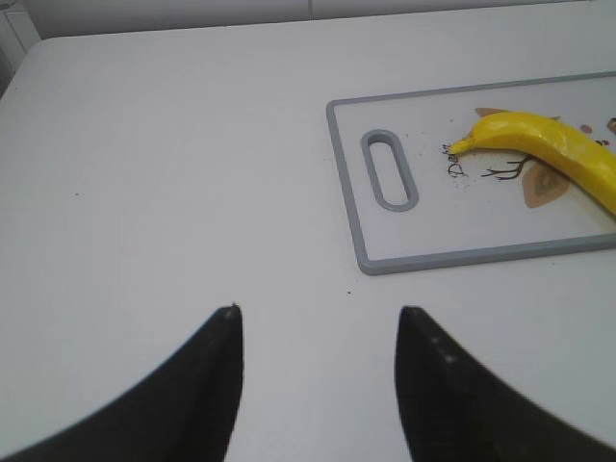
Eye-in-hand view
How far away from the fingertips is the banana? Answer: 393 mm
